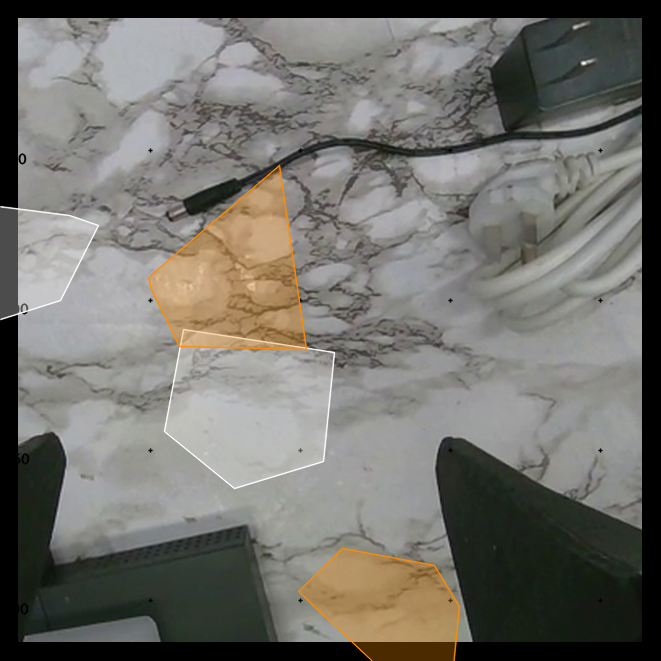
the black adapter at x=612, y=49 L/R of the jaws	Right
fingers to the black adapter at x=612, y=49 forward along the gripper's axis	16.2 centimetres
